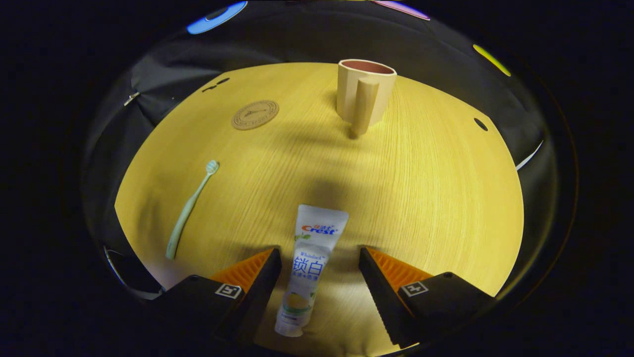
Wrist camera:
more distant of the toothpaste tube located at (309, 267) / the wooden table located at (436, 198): wooden table
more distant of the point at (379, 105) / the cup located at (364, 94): point at (379, 105)
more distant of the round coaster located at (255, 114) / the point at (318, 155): round coaster located at (255, 114)
